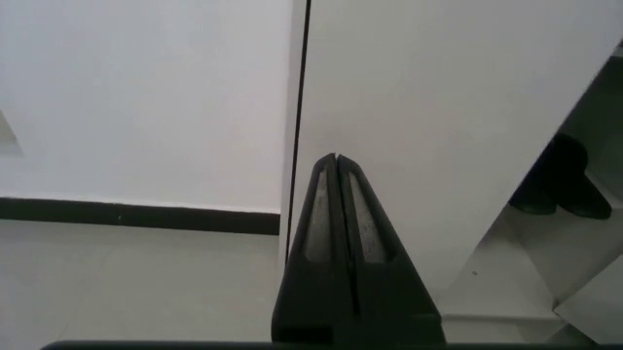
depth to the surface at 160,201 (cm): 59.1
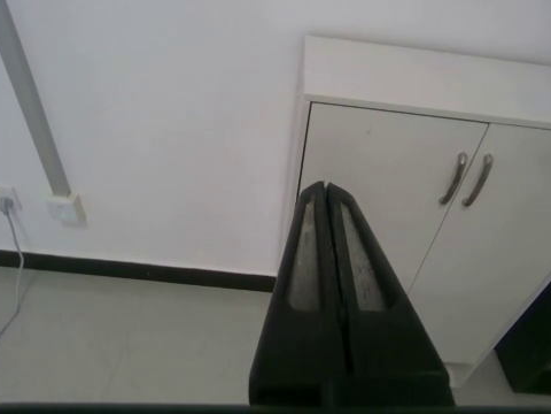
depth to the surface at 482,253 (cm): 54.0
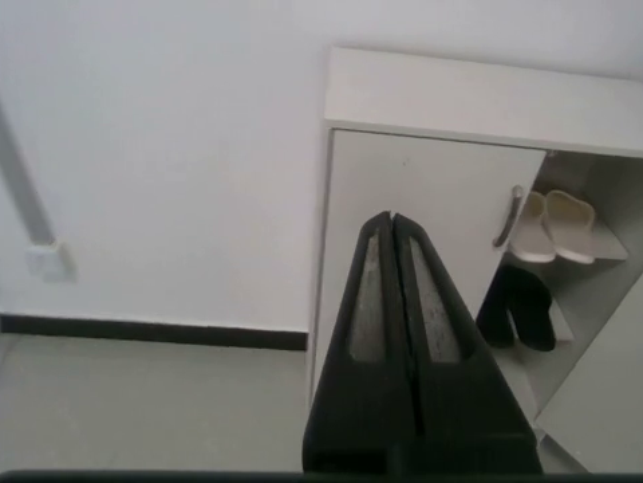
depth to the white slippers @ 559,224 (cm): 56.4
